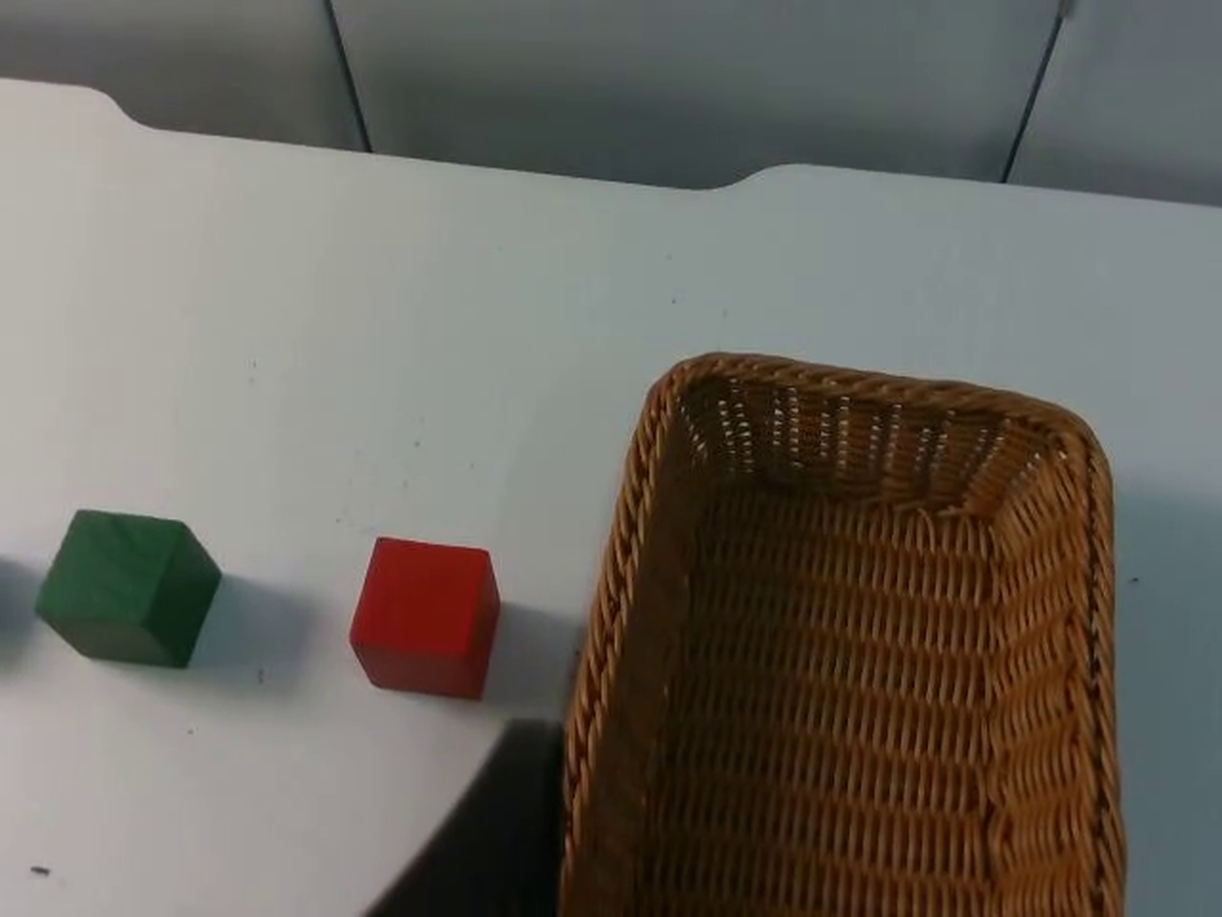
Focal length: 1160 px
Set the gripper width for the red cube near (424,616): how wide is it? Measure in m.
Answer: 0.06 meters
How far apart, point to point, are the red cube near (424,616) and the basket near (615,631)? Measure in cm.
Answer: 8 centimeters
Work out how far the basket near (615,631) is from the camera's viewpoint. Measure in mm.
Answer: 457 millimeters
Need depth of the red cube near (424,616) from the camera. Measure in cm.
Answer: 48 centimeters
